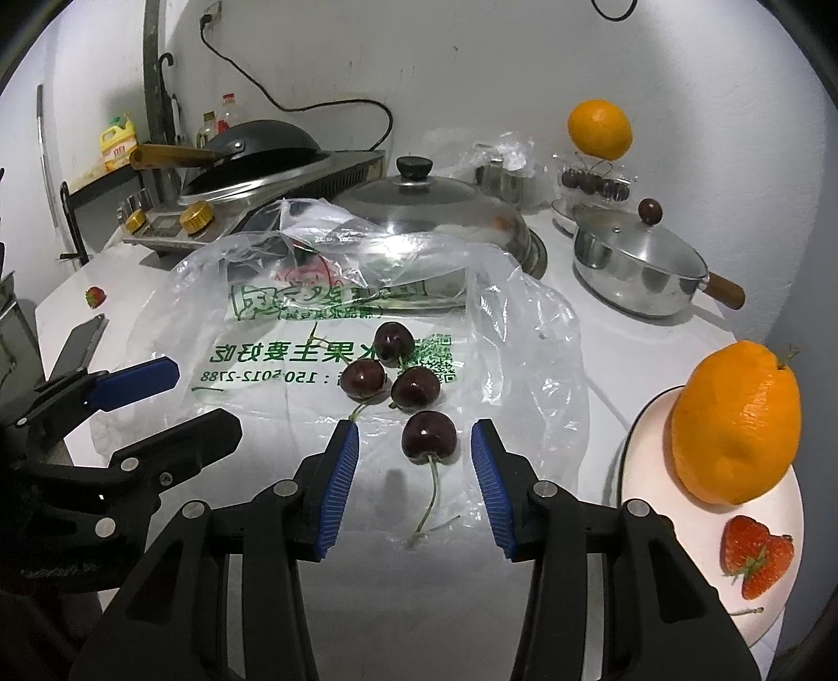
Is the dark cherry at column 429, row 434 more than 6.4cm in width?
no

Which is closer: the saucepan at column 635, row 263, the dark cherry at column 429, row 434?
the dark cherry

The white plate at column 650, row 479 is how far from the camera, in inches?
5.4in

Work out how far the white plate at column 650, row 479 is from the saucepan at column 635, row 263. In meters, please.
0.188m

